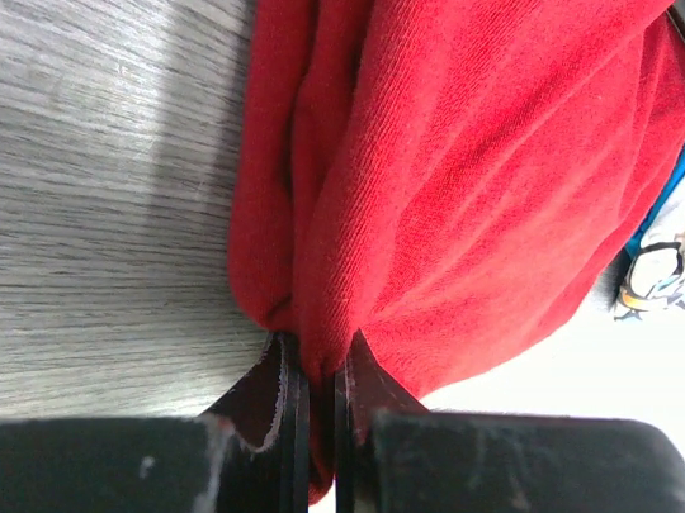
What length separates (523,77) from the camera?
0.147 meters

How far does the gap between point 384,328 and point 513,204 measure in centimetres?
6.1

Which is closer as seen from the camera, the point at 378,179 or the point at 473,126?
the point at 378,179

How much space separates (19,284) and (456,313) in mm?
138

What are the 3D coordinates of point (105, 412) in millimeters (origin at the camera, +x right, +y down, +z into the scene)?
(-58, 38, 119)

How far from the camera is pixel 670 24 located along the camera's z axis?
20.0cm

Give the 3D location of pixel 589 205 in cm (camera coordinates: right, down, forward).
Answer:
(9.6, -2.0, 19.6)

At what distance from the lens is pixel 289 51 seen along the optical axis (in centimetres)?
10.7

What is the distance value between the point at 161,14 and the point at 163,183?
3.2 cm

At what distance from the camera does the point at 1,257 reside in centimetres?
8.6

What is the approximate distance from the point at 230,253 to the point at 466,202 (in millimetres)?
74

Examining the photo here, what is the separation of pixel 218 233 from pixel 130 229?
0.073ft

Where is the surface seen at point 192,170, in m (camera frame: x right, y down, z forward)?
(-0.032, -0.018, 0.105)

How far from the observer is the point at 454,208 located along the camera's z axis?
151 millimetres

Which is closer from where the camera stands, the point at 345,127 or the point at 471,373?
the point at 345,127

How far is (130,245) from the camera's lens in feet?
0.337

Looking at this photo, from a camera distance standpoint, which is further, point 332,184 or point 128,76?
point 332,184

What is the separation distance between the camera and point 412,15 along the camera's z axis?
105 millimetres

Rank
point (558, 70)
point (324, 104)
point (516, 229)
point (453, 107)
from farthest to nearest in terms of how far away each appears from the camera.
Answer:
1. point (516, 229)
2. point (558, 70)
3. point (453, 107)
4. point (324, 104)

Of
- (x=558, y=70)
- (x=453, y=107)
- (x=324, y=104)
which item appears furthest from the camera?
(x=558, y=70)

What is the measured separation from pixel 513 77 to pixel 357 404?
109 millimetres

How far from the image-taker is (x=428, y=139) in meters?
0.131

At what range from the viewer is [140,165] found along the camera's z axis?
9.7cm
